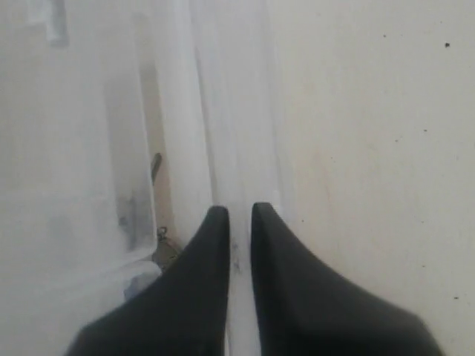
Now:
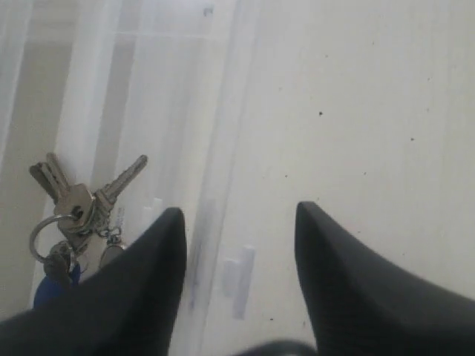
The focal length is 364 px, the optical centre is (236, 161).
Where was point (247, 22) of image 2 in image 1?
out of view
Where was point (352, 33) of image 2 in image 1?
out of view
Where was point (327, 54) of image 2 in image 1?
out of view
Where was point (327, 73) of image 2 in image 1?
out of view
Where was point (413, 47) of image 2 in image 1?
out of view
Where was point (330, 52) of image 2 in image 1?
out of view
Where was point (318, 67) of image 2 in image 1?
out of view
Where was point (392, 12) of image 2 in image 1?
out of view
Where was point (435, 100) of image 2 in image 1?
out of view
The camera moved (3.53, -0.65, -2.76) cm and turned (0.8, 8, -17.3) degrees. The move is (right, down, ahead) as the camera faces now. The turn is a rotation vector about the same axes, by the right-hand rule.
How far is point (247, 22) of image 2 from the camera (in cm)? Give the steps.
In image 1: out of view, so can't triangulate
Depth ≈ 27.8 cm
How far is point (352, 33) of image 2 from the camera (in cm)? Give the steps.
In image 1: out of view, so can't triangulate
Depth ≈ 24.8 cm
